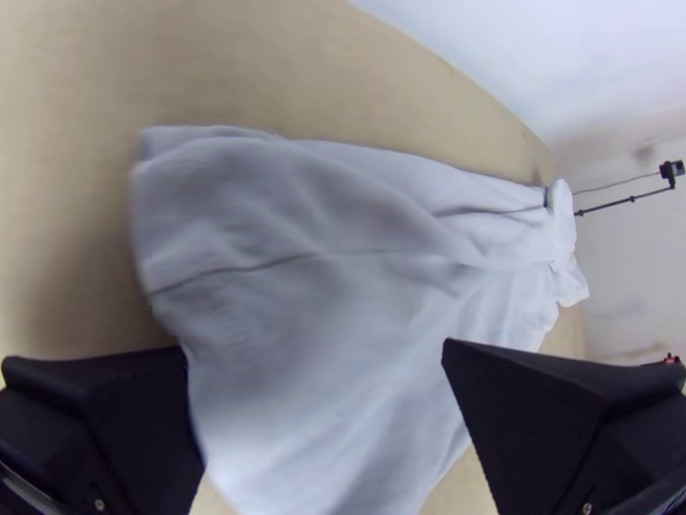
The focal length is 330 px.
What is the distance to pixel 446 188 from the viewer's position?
21.1cm

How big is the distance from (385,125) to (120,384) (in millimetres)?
194

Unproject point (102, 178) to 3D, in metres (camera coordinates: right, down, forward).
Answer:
(-0.079, -0.026, 0.085)

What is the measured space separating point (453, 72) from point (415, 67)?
3.71 inches

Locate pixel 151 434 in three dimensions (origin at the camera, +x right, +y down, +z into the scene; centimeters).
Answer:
(-4.0, 3.7, 5.3)

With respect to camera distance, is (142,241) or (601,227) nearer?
(142,241)

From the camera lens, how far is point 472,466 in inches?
8.01

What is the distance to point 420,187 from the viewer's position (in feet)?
0.63

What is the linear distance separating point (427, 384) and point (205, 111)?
169mm

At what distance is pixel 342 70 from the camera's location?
17.6 centimetres

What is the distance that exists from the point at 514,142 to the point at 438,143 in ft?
0.91

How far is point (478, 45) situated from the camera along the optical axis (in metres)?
0.35

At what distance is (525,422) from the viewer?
2.27 inches

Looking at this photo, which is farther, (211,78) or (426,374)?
(426,374)

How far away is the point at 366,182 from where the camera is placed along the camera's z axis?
0.482 feet

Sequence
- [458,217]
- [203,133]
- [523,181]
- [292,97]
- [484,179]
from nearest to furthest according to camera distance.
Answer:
[203,133] < [292,97] < [458,217] < [484,179] < [523,181]

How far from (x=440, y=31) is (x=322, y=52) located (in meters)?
0.26

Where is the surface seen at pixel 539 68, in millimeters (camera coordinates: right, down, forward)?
(337, -327, 422)

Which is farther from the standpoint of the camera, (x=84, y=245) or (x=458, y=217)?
(x=458, y=217)

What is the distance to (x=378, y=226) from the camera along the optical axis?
154mm

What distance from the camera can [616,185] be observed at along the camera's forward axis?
1218 mm

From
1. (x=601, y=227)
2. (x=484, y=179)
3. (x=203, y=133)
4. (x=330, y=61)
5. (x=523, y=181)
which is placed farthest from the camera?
(x=601, y=227)

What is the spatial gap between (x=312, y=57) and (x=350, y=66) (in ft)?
0.10
